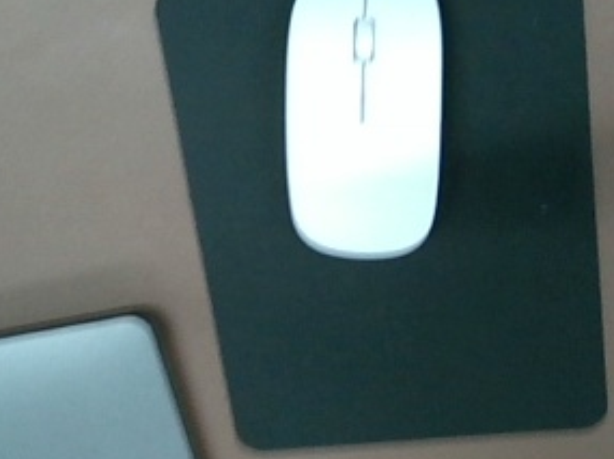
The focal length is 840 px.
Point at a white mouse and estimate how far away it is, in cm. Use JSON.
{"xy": [365, 18], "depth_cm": 30.8}
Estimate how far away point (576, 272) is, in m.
0.344
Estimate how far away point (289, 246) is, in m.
0.354
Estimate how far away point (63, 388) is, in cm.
37.2
